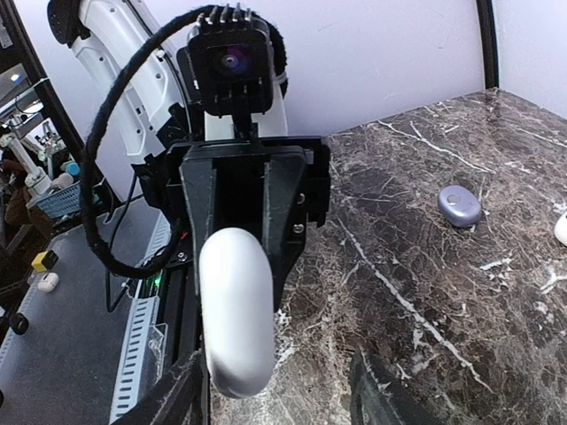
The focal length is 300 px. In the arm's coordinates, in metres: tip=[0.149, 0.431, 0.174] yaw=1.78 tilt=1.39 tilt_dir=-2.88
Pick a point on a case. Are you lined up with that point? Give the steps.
Case: at (235, 310)
Spot straight below the gripper: (276, 367)
Offset right in the picture ≈ -0.007 m
Offset up in the picture ≈ 0.012 m
Picture right, in the arm's axes = (cos(yaw), sin(yaw)) = (cos(1.78), sin(1.78)) = (-0.208, 0.978)
Picture up, in the arm's axes = (-sin(yaw), cos(yaw)) = (-0.978, -0.208)
Move = offset right × picture right + offset up × picture up = -0.007 × (-0.208, 0.978) + 0.012 × (-0.978, -0.208) = (-0.010, -0.009) m
Goal = tip + move = (0.149, 0.431) + (-0.010, -0.009) = (0.139, 0.422) m
Length of the move = √((-0.010)² + (-0.009)²) = 0.013 m
Lined up (within 0.02 m)? 0.013 < 0.02, so yes
